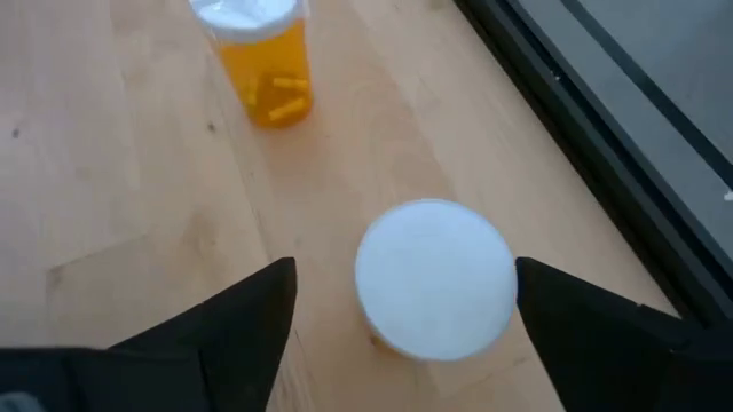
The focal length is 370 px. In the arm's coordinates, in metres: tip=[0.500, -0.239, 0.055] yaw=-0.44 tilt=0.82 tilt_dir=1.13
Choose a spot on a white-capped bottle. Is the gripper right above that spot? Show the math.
White-capped bottle: at (434, 278)
Spot straight below the gripper: (403, 270)
Error right in the image: about 0.008 m
Error up in the image: about -0.004 m
Image right, in the arm's axes = (cos(yaw), sin(yaw)) = (cos(-0.44), sin(-0.44)) = (0.905, -0.426)
Image up, in the arm's axes = (-sin(yaw), cos(yaw)) = (0.426, 0.905)
Move = error right * image right + error up * image up = 0.008 * (0.905, -0.426) + (-0.004) * (0.426, 0.905) = (0.006, -0.007) m
Goal = tip + move = (0.500, -0.239) + (0.006, -0.007) = (0.506, -0.246) m
Length of the move = sqrt(0.006^2 + (-0.007)^2) = 0.009 m
Lined up (within 0.02 m)? 0.009 < 0.02, so yes
